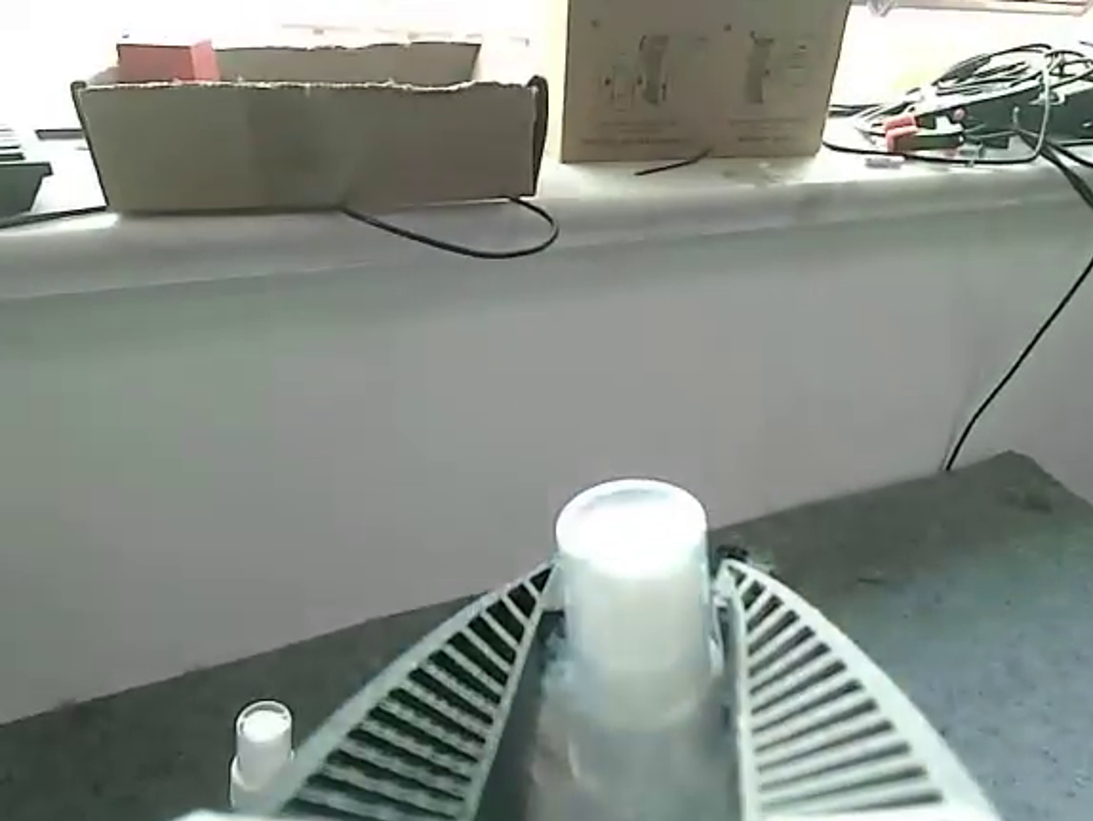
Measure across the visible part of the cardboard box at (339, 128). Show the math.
Actual size ≈ 18.6 cm
Endpoints: (86, 136), (544, 122)
Apparent size = sqrt((544 - 86)^2 + (136 - 122)^2) = 458 px
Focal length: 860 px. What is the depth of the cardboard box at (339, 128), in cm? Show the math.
Distance from the camera = focal length * actual size / apparent size = 860 * 18.6 / 458 = 34.9 cm
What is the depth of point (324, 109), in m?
0.358
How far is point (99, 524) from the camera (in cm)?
44.2
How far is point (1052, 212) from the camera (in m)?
0.669
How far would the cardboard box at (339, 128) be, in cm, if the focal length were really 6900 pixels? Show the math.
Distance from the camera = focal length * actual size / apparent size = 6900 * 18.6 / 458 = 280.2 cm
